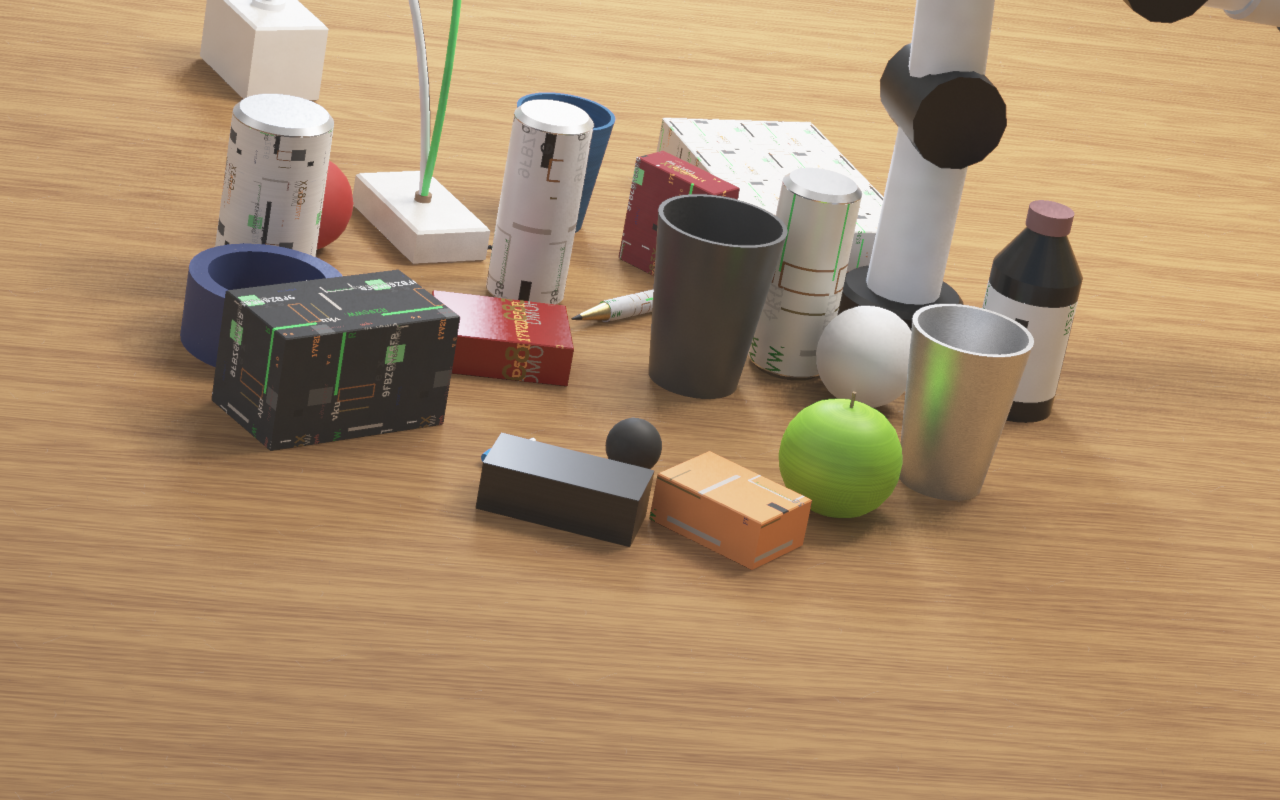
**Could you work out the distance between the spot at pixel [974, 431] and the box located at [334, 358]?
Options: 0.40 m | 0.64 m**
0.40 m

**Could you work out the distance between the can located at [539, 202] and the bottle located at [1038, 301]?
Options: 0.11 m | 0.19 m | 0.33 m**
0.33 m

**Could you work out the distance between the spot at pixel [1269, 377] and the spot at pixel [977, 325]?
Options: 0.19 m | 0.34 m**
0.34 m

